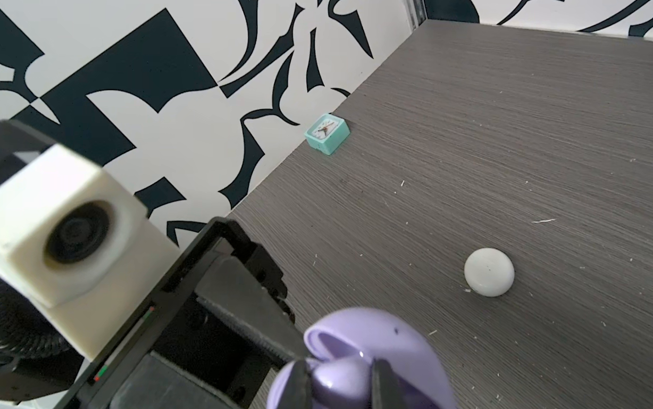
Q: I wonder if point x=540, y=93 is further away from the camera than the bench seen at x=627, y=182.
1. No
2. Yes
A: 2
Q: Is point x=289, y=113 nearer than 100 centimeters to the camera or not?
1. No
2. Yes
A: 2
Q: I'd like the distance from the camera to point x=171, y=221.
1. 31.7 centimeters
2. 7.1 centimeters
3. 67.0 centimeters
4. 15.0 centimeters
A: 3
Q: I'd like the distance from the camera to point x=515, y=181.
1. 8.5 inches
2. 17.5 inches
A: 2
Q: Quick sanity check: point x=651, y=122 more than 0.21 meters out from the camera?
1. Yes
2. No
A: 1
